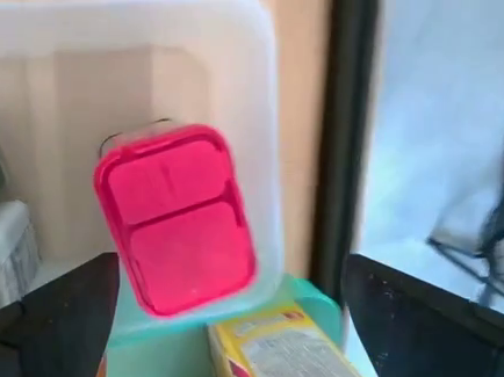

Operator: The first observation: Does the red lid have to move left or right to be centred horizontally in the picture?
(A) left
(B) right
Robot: B
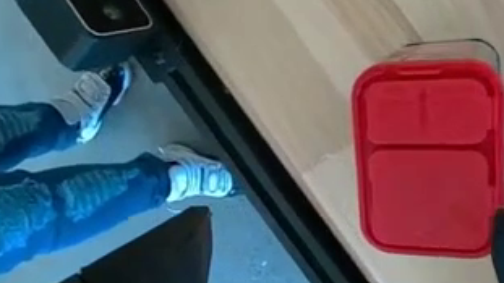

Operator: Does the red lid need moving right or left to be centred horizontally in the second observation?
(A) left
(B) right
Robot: A
